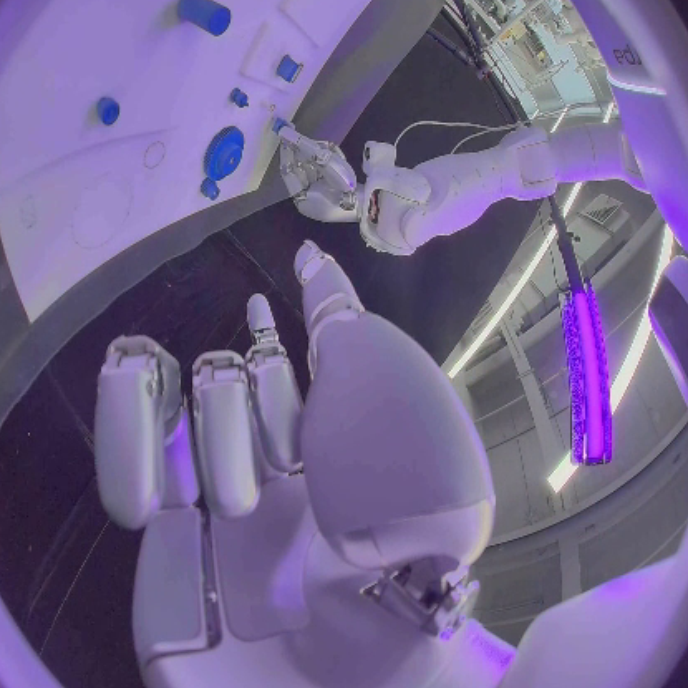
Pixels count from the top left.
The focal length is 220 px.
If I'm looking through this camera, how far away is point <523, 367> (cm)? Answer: 204.5 cm
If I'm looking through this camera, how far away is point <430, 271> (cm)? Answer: 109.2 cm
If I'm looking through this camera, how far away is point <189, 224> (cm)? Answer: 25.3 cm
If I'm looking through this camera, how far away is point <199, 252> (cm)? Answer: 68.8 cm
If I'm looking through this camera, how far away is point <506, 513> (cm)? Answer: 186.2 cm
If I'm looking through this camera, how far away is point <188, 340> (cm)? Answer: 64.4 cm
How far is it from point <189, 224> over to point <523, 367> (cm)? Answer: 287.0 cm
